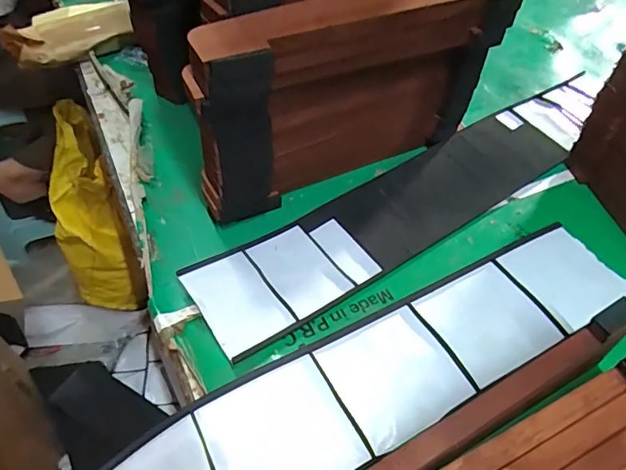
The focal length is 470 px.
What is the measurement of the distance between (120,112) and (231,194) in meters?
0.251

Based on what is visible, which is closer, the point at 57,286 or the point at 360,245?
the point at 360,245

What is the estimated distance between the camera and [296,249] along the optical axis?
1.467 ft

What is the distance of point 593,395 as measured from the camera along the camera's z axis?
29.9cm

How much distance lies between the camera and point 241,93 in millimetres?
362

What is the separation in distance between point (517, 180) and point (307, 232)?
24.4cm

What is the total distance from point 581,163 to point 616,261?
0.121 m

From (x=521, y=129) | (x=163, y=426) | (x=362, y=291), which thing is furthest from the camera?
(x=521, y=129)

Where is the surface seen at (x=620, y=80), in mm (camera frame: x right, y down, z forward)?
(299, -151, 462)

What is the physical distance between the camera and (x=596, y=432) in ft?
0.938

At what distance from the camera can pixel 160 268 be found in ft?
1.397

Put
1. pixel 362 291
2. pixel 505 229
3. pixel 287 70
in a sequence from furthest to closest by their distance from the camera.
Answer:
1. pixel 505 229
2. pixel 362 291
3. pixel 287 70

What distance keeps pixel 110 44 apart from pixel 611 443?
2.387 feet

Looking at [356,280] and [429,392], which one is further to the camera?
[356,280]

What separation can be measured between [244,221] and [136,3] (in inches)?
10.73

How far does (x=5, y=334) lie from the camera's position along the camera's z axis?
103.7cm

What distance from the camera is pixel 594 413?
29.2 centimetres

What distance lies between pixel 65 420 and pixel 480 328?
2.641ft

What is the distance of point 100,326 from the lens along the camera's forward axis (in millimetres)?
1068

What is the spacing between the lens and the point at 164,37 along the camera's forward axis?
562 millimetres

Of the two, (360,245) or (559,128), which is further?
(559,128)

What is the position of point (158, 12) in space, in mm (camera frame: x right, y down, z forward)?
(-170, -245, 522)

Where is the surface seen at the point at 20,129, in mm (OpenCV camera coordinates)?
(-640, -230, 1037)
